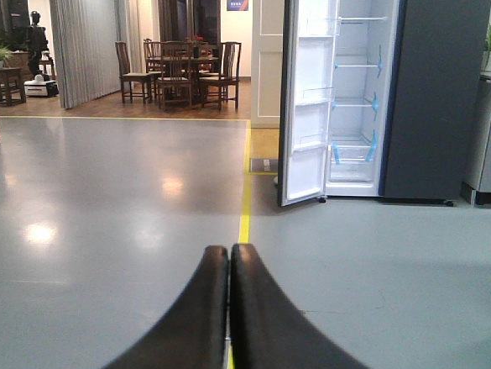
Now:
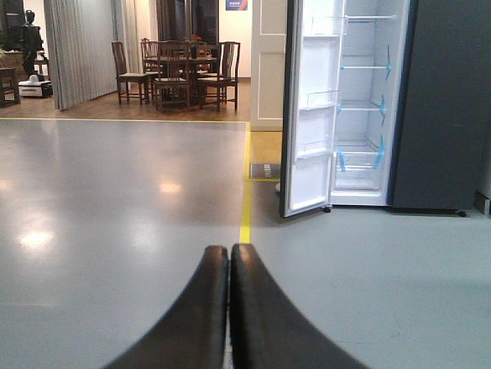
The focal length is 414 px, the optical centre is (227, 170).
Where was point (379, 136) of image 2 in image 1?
[372, 131]
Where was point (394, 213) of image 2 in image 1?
[385, 202]
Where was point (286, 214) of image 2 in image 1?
[283, 204]
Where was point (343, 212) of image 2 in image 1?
[338, 202]
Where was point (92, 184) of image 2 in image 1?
[100, 177]
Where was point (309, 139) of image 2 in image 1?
[304, 133]
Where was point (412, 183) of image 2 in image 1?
[402, 175]
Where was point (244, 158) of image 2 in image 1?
[244, 153]
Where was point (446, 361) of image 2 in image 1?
[426, 329]
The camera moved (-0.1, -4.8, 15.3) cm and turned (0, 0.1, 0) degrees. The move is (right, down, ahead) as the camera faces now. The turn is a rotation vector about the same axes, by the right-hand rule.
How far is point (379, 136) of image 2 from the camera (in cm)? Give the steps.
In image 1: (372, 131)
Lens distortion: small
Corrected for the turn = (372, 131) rotated by (0, -0.1, 0) degrees = (371, 131)
Parallax in x = 371 − 379 = -8 px, too small to triangulate
Depth ≈ 264.5 cm
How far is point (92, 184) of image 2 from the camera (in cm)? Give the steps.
In image 1: (100, 177)
Lens distortion: small
Corrected for the turn = (100, 177) rotated by (0, -0.1, 0) degrees = (99, 177)
Parallax in x = 99 − 92 = 7 px, too small to triangulate
Depth ≈ 307.5 cm
